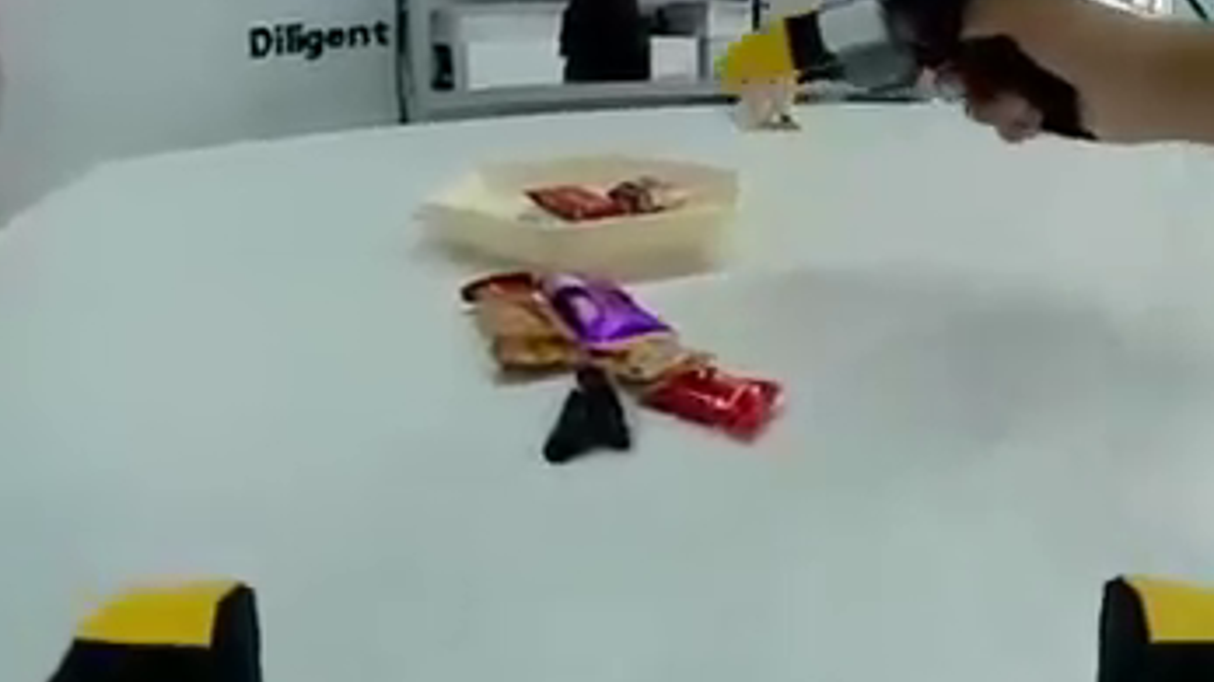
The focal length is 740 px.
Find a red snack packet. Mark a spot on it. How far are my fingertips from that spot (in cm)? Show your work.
Where the fingertips would meet: pixel (656, 551), depth ~ 12.4 cm
Red snack packet: pixel (708, 396), depth ~ 25.8 cm
Ahead = object depth - fingertip depth = 25.8 - 12.4 = 13.4 cm
Right of the fingertips ~ 1.6 cm
Down from the fingertips ~ -0.4 cm
Straight-line distance = sqrt(ahead**2 + right**2 + down**2) = sqrt(13.4**2 + 1.6**2 + (-0.4)**2) = 13.5 cm
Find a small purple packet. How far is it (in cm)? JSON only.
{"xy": [600, 316], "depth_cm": 31.1}
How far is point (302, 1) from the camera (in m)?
2.233
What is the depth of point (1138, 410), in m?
0.250
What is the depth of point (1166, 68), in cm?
25.5
